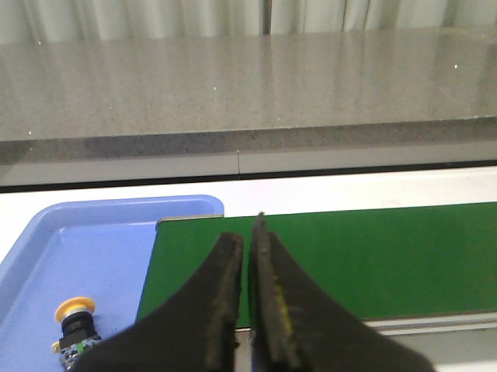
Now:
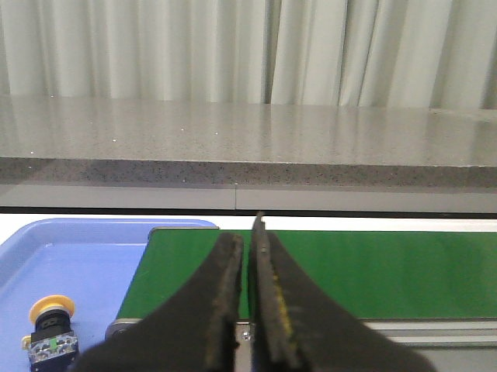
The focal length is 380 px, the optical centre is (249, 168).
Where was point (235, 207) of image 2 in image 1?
[239, 171]
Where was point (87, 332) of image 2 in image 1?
[111, 327]
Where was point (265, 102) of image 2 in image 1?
[265, 32]
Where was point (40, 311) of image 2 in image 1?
[65, 313]
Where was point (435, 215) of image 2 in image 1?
[438, 166]
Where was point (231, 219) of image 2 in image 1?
[235, 185]
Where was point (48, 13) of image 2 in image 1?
out of view
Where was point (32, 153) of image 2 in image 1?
[30, 133]
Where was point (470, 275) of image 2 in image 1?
[465, 260]
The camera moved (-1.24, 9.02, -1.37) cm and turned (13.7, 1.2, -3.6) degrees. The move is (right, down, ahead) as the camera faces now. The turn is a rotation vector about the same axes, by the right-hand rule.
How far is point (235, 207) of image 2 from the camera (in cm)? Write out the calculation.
Match in image 1: (239, 171)
Lens distortion: small
Without the rotation = (239, 171) rotated by (-13.7, -1.2, 3.6) degrees = (227, 263)
Shift in y = 263 - 207 = 56 px
Pixels from centre = 263 - 168 = 95 px
Depth = (focal length · move down - pixels from centre · move ahead) / shift = (380 · 9.02 - 95 · (-1.37)) / 56 = (3427.6 - (-130.15)) / 56 = 3557.75 / 56 = 63.5 cm
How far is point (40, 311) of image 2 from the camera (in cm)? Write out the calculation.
Match in image 1: (65, 313)
Lens distortion: small
Without the rotation = (65, 313) rotated by (-13.7, -1.2, 3.6) degrees = (17, 418)
Shift in y = 418 - 311 = 107 px
Pixels from centre = 418 - 168 = 250 px
Depth = (focal length · move down - pixels from centre · move ahead) / shift = (380 · 9.02 - 250 · (-1.37)) / 107 = (3427.6 - (-342.5)) / 107 = 3770.1 / 107 = 35.2 cm
